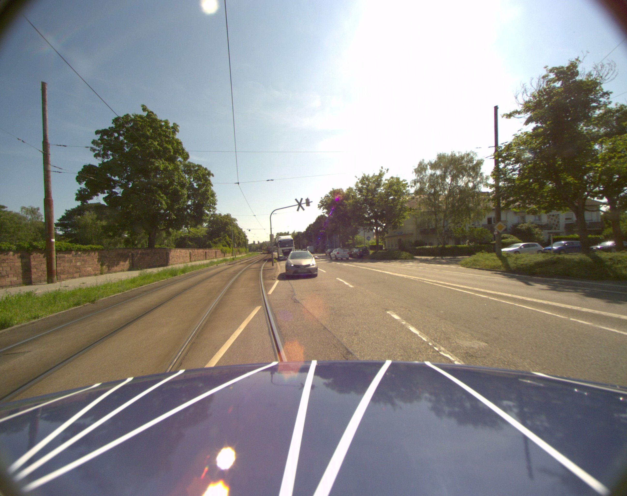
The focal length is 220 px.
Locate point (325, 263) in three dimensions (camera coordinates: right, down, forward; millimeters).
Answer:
(1137, 1388, 23042)

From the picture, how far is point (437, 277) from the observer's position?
36.7ft

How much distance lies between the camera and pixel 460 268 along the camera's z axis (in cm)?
1524

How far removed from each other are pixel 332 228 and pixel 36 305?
46078 mm

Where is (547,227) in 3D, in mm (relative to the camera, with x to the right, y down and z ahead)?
(35535, -3561, 33687)

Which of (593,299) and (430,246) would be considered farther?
(430,246)

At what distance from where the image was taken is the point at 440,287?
8.35 meters

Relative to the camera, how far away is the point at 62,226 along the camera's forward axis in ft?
188

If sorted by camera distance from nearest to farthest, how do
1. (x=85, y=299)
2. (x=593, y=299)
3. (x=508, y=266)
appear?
(x=593, y=299) < (x=85, y=299) < (x=508, y=266)

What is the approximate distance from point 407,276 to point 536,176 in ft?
26.5

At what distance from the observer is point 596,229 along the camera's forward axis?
34421 mm

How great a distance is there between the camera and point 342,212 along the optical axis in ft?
129

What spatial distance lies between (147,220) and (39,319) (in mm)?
17726

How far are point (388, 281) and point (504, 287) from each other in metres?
4.18

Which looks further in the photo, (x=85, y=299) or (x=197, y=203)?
(x=197, y=203)

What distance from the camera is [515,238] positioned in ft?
91.1

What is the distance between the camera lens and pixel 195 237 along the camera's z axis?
73233 millimetres

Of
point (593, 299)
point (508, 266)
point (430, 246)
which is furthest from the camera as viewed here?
point (430, 246)

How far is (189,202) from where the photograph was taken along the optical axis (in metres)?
27.3

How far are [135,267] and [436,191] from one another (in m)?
33.7

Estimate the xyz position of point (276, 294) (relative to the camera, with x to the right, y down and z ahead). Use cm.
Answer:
(-140, 163, 810)

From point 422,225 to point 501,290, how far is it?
22.9 metres
